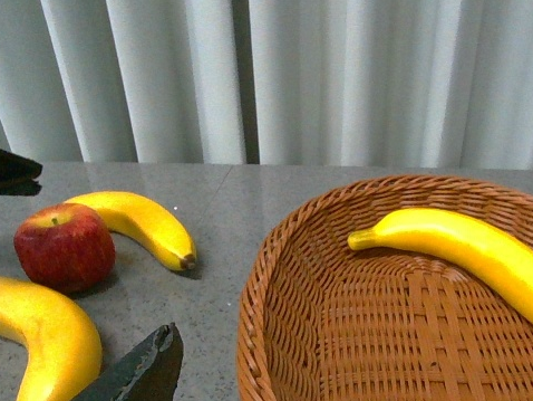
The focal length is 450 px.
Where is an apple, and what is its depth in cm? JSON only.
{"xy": [64, 247], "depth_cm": 34.2}
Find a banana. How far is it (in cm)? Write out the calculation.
Pixel: (134, 216)
Opposite edges: (129, 235), (152, 200)
Span in the image = sqrt((152 - 129)**2 + (235 - 200)**2) = 42 px
Physical span ~ 4.1 cm
Depth = focal length * physical span / span in the image = 450 * 4.1 / 42 = 43.9 cm
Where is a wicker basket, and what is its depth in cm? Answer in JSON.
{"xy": [391, 378], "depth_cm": 27.8}
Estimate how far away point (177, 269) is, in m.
0.385
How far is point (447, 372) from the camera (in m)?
0.282
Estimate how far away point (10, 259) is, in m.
0.415
